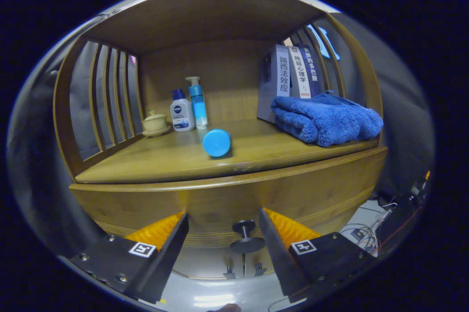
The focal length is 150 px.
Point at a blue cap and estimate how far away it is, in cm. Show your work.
Pixel: (216, 143)
Edges: (202, 142), (230, 142)
Size in the image = 230 - 202 = 28 px
Actual size ≈ 3.1 cm
Distance from the camera = focal length * actual size / size in the image = 150 * 3.1 / 28 = 16.6 cm
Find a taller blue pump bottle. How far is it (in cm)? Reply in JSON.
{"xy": [196, 93], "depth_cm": 37.8}
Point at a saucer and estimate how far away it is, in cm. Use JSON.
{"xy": [150, 134], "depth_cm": 38.6}
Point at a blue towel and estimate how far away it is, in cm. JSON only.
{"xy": [327, 120], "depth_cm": 14.6}
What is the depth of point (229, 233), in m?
0.149
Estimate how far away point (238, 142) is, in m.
0.228
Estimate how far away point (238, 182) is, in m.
0.131
